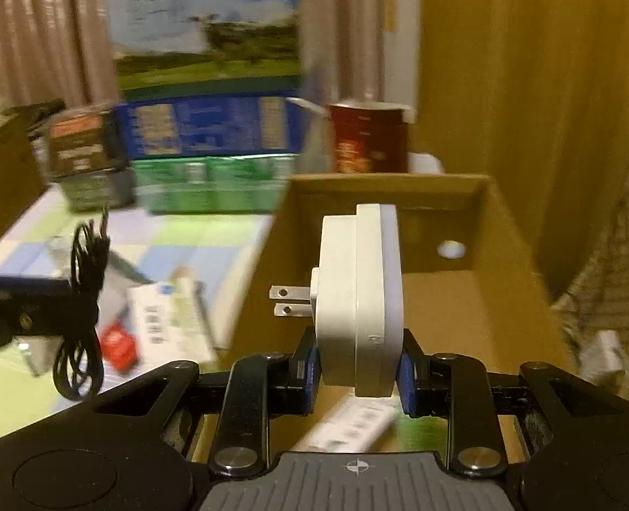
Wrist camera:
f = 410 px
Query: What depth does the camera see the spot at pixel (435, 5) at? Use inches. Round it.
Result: 22 inches
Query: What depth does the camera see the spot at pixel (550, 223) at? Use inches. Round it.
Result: 31 inches
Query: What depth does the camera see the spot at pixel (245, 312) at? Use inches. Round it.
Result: 11 inches
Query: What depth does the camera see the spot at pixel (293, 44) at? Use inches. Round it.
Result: 18 inches
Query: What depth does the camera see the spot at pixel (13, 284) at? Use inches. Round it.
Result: 6 inches
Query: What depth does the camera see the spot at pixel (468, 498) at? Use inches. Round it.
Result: 2 inches
